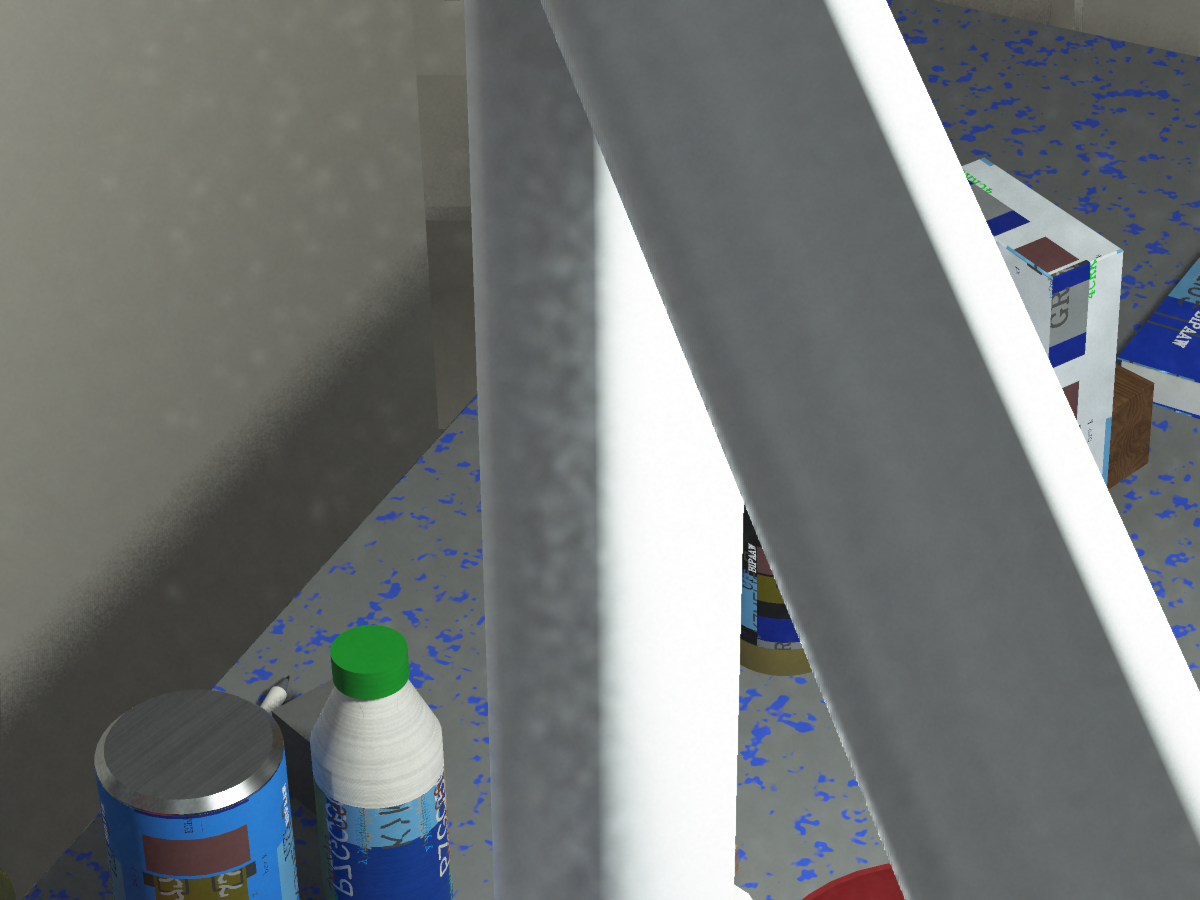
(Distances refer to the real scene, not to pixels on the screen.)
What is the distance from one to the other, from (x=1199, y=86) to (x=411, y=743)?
79.7 centimetres

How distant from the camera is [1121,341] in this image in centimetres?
182.6

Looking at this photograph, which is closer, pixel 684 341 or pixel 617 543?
pixel 684 341

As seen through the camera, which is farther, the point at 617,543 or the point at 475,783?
the point at 475,783

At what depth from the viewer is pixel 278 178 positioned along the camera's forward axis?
220.7 cm

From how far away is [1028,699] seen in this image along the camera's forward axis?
765mm

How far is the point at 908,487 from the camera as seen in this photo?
2.584 ft

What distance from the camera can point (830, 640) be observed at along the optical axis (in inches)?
31.37

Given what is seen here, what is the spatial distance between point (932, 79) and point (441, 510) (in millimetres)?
472

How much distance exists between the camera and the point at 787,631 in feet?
5.27

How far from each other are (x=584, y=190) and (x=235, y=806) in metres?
0.52

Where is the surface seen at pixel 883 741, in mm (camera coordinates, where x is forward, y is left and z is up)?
(783, -61, -63)

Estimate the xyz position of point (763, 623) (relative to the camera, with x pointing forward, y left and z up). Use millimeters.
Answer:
(1605, -72, -76)

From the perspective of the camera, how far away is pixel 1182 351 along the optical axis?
177.9 centimetres

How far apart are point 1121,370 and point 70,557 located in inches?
26.40

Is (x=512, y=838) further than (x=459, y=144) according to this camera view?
No

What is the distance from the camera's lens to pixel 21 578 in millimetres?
2050
